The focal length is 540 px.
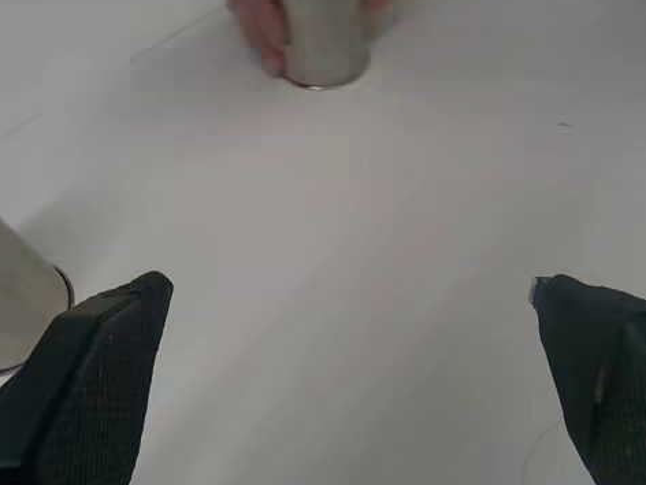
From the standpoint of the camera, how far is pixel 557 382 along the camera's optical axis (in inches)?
3.62

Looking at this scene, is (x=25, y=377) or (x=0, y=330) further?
(x=0, y=330)

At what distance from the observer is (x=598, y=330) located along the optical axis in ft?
0.257

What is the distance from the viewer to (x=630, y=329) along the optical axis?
72 millimetres

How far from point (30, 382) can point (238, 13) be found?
0.284m

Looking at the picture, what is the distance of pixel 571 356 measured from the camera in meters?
0.087

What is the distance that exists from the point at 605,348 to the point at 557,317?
16mm

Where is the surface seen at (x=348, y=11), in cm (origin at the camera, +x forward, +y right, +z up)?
(29.0, 1.3, 12.4)

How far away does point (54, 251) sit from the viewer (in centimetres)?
26.4

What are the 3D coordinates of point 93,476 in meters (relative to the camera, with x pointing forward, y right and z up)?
(0.066, -0.029, -0.030)

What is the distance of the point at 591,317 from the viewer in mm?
80

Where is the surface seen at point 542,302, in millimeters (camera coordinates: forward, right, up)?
(98, 39, -11)

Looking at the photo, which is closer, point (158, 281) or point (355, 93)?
point (158, 281)

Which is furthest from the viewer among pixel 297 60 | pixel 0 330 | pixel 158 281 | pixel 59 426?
pixel 297 60

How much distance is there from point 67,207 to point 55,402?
0.802ft

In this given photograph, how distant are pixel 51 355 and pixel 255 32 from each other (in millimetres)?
275

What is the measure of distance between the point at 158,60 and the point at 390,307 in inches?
8.99

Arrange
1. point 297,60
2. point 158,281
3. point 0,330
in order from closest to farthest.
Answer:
1. point 158,281
2. point 0,330
3. point 297,60

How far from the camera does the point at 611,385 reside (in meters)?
0.076

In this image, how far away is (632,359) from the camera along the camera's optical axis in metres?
0.071

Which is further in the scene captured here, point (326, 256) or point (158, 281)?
point (326, 256)

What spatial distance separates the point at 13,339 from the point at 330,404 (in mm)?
136

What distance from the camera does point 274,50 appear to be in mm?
313
